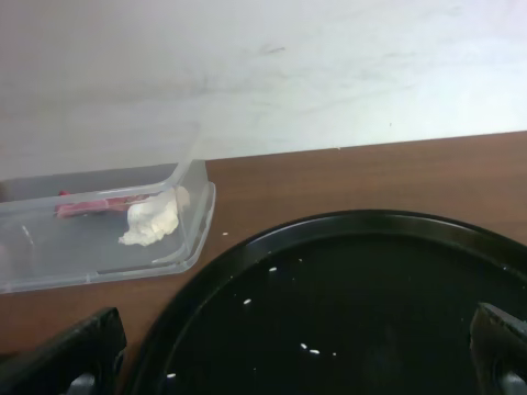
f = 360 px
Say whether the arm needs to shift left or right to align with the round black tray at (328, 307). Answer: right
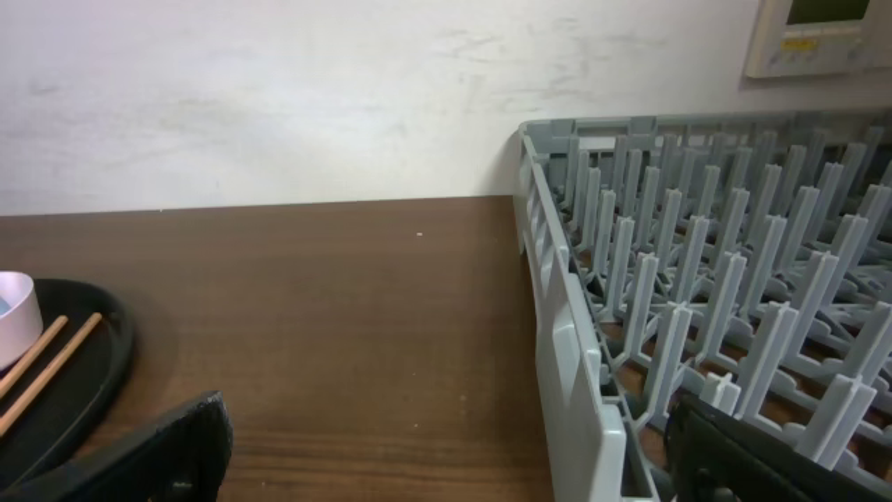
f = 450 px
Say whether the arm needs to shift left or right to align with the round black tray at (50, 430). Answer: left
